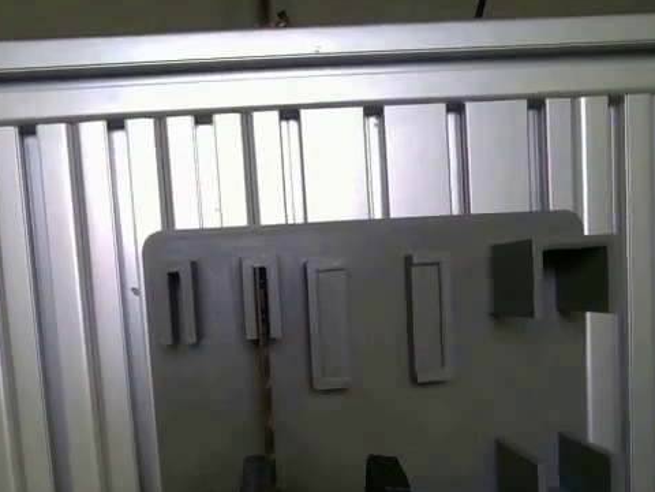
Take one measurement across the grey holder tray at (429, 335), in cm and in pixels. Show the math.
True span ~ 20.6 cm
Edges: (157, 427), (584, 404)
Span in pixels = sqrt((584 - 157)**2 + (427 - 404)**2) = 428 px
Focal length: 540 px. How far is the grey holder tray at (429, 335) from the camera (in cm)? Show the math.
Distance = focal length * true span / span in pixels = 540 * 20.6 / 428 = 26.0 cm
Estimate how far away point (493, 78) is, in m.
0.253
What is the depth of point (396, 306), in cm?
25.0
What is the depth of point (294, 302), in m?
0.245
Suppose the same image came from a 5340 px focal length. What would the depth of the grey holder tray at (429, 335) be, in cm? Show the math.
Distance = focal length * true span / span in pixels = 5340 * 20.6 / 428 = 257.0 cm
